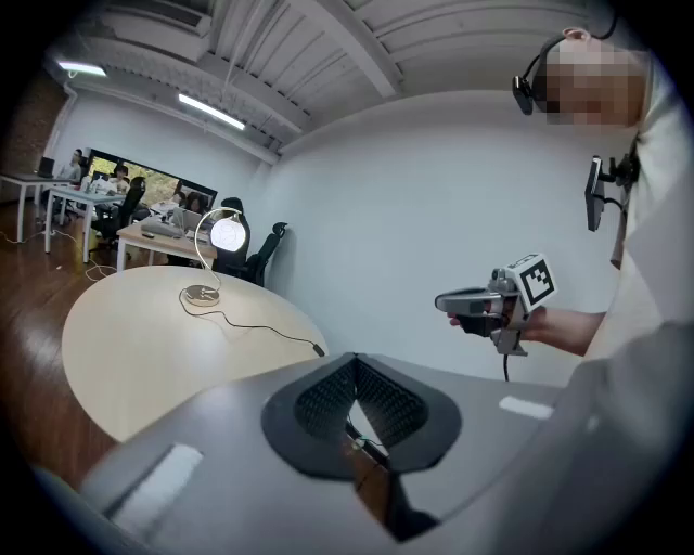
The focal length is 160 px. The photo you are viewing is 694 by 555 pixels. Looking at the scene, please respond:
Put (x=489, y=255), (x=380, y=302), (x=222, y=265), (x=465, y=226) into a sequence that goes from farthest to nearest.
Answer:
(x=222, y=265), (x=380, y=302), (x=465, y=226), (x=489, y=255)

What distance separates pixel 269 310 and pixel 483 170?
4.545 ft

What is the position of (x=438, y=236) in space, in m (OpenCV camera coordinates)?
(0.487, -0.210, 0.811)

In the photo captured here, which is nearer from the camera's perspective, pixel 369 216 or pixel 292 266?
pixel 369 216

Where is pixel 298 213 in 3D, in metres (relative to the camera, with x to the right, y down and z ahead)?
(-0.554, -0.699, 1.718)

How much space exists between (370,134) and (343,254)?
1205 mm

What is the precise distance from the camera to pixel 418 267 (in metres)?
0.86

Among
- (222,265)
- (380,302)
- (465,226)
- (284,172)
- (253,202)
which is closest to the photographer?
(465,226)

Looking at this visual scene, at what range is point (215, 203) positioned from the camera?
107.03 inches

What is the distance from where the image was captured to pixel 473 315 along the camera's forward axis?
21.7 cm

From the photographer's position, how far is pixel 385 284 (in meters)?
0.96

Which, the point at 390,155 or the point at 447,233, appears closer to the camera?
the point at 447,233

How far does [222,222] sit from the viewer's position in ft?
1.63

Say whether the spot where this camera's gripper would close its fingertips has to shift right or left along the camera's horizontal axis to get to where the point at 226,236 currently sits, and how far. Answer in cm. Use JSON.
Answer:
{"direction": "left", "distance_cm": 44.7}

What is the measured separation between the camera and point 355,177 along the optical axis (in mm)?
1278

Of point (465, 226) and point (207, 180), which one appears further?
point (207, 180)

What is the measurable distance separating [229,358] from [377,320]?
76.9cm

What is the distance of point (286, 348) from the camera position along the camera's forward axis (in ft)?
1.80

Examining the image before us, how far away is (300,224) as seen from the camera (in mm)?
1643

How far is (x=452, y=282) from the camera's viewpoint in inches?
28.98

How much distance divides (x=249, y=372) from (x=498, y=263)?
1.05m

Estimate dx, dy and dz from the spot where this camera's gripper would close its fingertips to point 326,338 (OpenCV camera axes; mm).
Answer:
(-168, 415, 1051)

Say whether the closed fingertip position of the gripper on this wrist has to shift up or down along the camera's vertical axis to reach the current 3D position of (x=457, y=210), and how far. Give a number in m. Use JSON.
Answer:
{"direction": "up", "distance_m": 0.406}

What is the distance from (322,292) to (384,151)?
4.114 feet

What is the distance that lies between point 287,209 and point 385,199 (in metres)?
1.36

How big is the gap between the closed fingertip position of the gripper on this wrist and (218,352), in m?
0.50

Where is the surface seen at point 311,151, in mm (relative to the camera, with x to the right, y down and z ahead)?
(-504, -1710, 1904)
